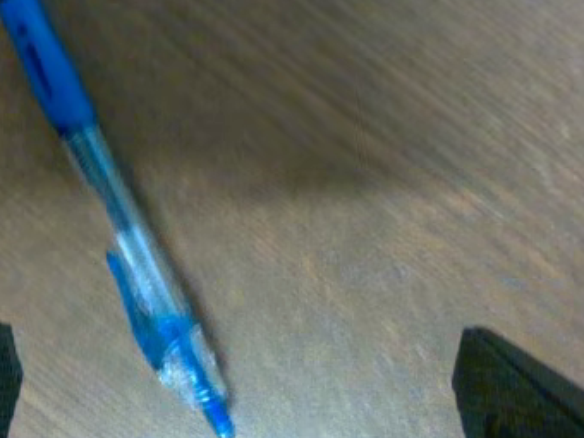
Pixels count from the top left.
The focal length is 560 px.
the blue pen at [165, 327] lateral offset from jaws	Left 2cm
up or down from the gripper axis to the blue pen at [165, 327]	Down
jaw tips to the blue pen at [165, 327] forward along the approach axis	4cm
